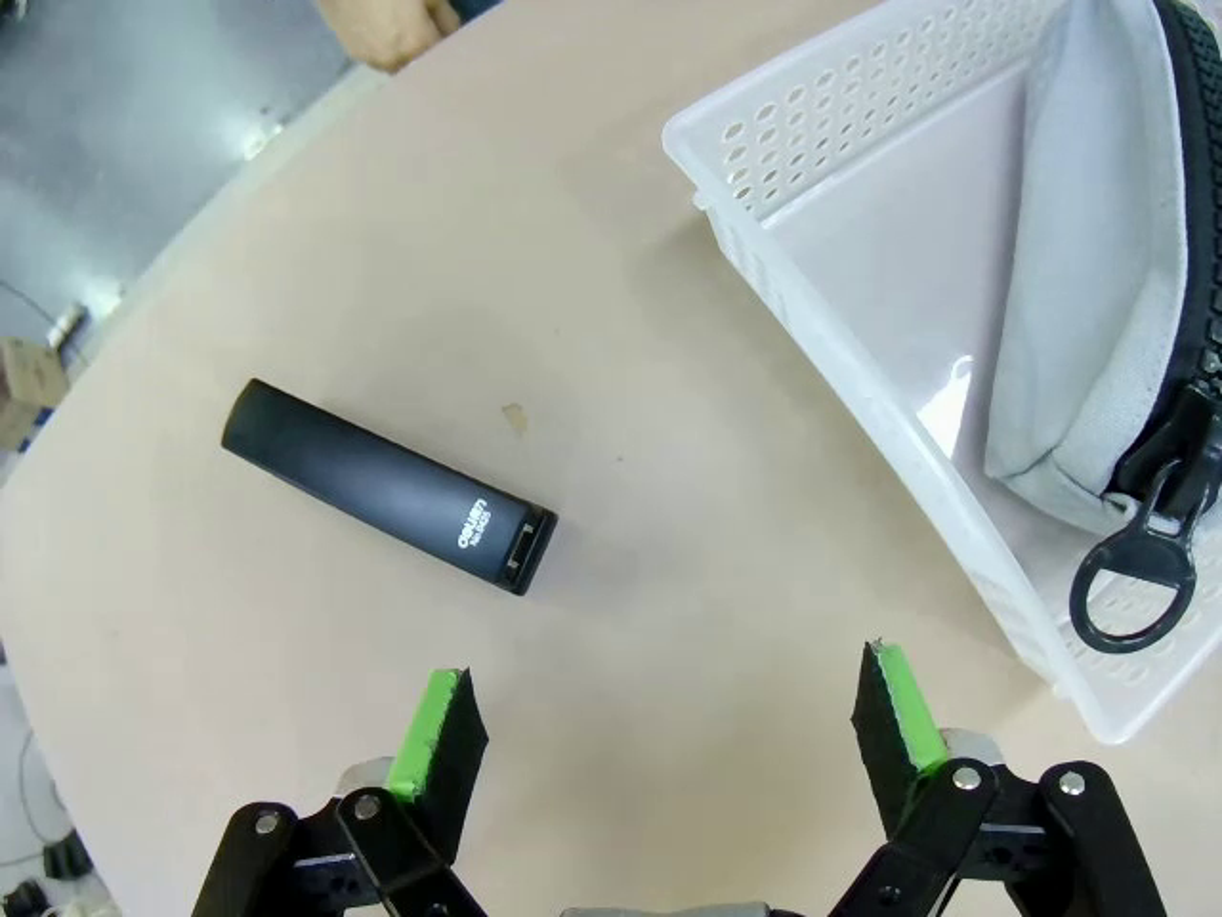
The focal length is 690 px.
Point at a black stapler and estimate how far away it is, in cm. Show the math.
Location: (386, 488)
Endpoints: (369, 523), (403, 447)
Size in pixels = √((403 − 369)² + (523 − 447)²) = 83 px
Actual size ≈ 2.8 cm
Distance from the camera = focal length × actual size / size in pixels = 690 × 2.8 / 83 = 23.3 cm
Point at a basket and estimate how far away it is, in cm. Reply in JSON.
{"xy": [860, 268], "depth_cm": 24.9}
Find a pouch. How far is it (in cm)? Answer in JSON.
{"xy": [1089, 287], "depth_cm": 19.0}
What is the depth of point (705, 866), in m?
0.230
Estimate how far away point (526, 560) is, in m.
0.229
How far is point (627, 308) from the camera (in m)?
0.263
